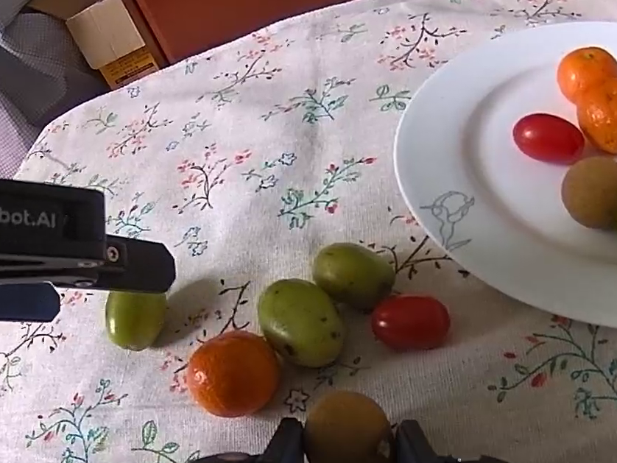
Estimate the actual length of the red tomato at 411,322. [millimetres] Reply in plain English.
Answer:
The estimate for the length of the red tomato at 411,322 is 28 millimetres.
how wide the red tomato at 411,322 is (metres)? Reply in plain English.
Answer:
A gripper closing on the red tomato at 411,322 needs an opening of about 0.019 metres.
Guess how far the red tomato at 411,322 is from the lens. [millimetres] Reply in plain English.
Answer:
The red tomato at 411,322 appears at a camera distance of 184 millimetres.
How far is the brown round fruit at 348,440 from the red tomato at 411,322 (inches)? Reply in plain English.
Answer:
The actual distance between the brown round fruit at 348,440 and the red tomato at 411,322 is close to 2.4 inches.
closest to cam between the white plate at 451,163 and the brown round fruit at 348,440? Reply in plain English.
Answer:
Looking at the white plate at 451,163 and the brown round fruit at 348,440, the camera sits closer to the brown round fruit.
